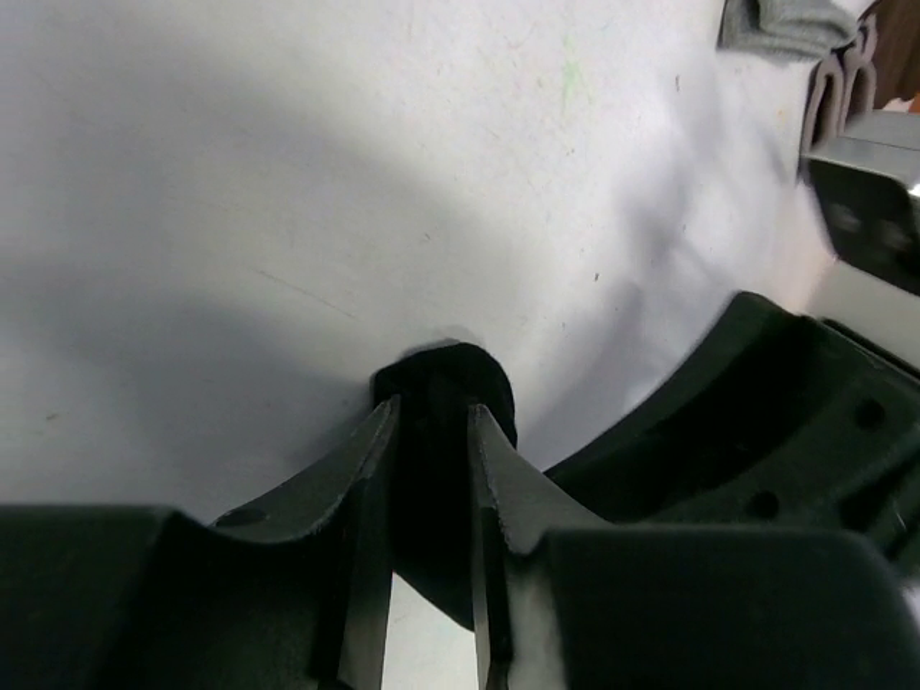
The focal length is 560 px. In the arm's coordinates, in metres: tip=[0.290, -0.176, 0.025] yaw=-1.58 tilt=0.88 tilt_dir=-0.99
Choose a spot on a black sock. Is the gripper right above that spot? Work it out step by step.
Black sock: at (439, 381)
Where the gripper would land: (418, 405)
Offset right in the image: about 0.011 m
Offset up in the image: about 0.001 m
Image right, in the arm's axes = (cos(yaw), sin(yaw)) = (cos(-1.58), sin(-1.58)) = (-0.009, -1.000)
Image up, in the arm's axes = (-sin(yaw), cos(yaw)) = (1.000, -0.009)
Move = offset right * image right + offset up * image up = 0.011 * (-0.009, -1.000) + 0.001 * (1.000, -0.009) = (0.001, -0.011) m
New position = tip + move = (0.290, -0.176) + (0.001, -0.011) = (0.291, -0.187) m
Length of the move = sqrt(0.001^2 + (-0.011)^2) = 0.011 m
Lined up (within 0.02 m)? 0.011 < 0.02, so yes
